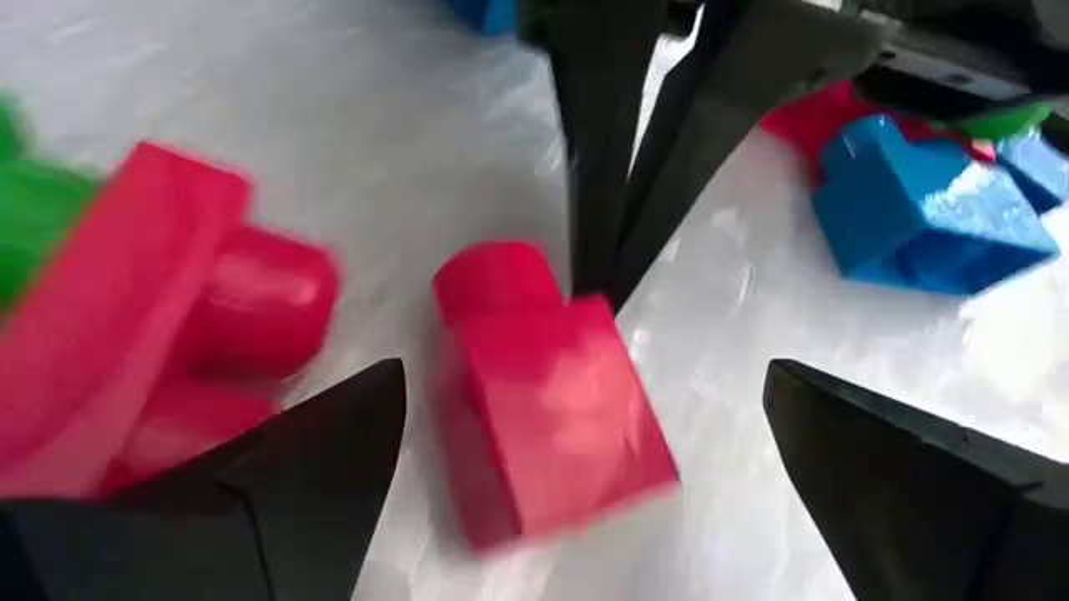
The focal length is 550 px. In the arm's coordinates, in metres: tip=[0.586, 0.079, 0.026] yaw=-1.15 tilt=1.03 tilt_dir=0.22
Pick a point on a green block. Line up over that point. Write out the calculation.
Green block: pixel (45, 192)
Where the gripper would land: (586, 394)
Gap right in the picture ≈ -0.098 m
Gap up in the picture ≈ 0.016 m
Picture right, in the arm's axes = (cos(yaw), sin(yaw)) = (cos(-1.15), sin(-1.15)) = (0.408, -0.913)
Picture up, in the arm's axes = (-sin(yaw), cos(yaw)) = (0.913, 0.408)
Move = gap right * picture right + gap up * picture up = -0.098 * (0.408, -0.913) + 0.016 * (0.913, 0.408) = (-0.025, 0.096) m
Goal = tip + move = (0.586, 0.079) + (-0.025, 0.096) = (0.561, 0.175) m
Distance to move = sqrt((-0.025)^2 + 0.096^2) = 0.099 m
Lined up already (within 0.02 m)? 0.099 >= 0.02, so no
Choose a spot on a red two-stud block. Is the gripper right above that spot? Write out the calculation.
Red two-stud block: pixel (558, 453)
Where the gripper would land: (586, 394)
Gap right in the picture ≈ -0.011 m
Gap up in the picture ≈ -0.017 m
Picture right, in the arm's axes = (cos(yaw), sin(yaw)) = (cos(-1.15), sin(-1.15)) = (0.408, -0.913)
Picture up, in the arm's axes = (-sin(yaw), cos(yaw)) = (0.913, 0.408)
Move = gap right * picture right + gap up * picture up = -0.011 * (0.408, -0.913) + (-0.017) * (0.913, 0.408) = (-0.020, 0.003) m
Goal = tip + move = (0.586, 0.079) + (-0.020, 0.003) = (0.566, 0.082) m
Distance to move = sqrt((-0.020)^2 + 0.003^2) = 0.02022 m
Lined up (within 0.02 m)? 0.02022 >= 0.02, so no
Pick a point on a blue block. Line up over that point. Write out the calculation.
Blue block: pixel (926, 214)
Where the gripper would land: (586, 394)
Gap right in the picture ≈ 0.109 m
Gap up in the picture ≈ 0.070 m
Picture right, in the arm's axes = (cos(yaw), sin(yaw)) = (cos(-1.15), sin(-1.15)) = (0.408, -0.913)
Picture up, in the arm's axes = (-sin(yaw), cos(yaw)) = (0.913, 0.408)
Move = gap right * picture right + gap up * picture up = 0.109 * (0.408, -0.913) + 0.070 * (0.913, 0.408) = (0.108, -0.071) m
Goal = tip + move = (0.586, 0.079) + (0.108, -0.071) = (0.694, 0.008) m
Distance to move = sqrt(0.108^2 + (-0.071)^2) = 0.129 m
Lined up already (within 0.02 m)? 0.129 >= 0.02, so no
